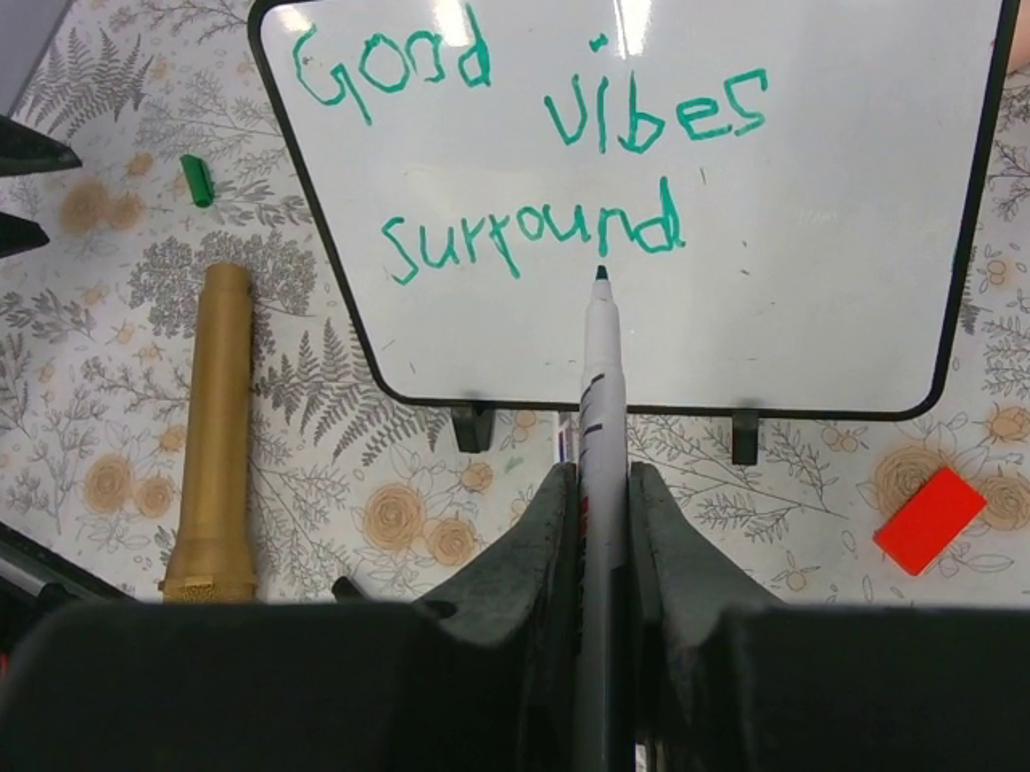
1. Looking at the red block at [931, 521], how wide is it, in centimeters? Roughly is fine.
about 3 cm
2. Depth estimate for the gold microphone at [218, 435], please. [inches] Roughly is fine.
about 16 in
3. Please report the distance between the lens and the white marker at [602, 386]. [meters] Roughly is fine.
about 0.15 m
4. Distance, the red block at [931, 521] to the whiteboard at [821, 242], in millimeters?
about 149 mm
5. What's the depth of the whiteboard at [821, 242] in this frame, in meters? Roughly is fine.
about 0.29 m
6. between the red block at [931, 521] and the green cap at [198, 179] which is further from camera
the green cap
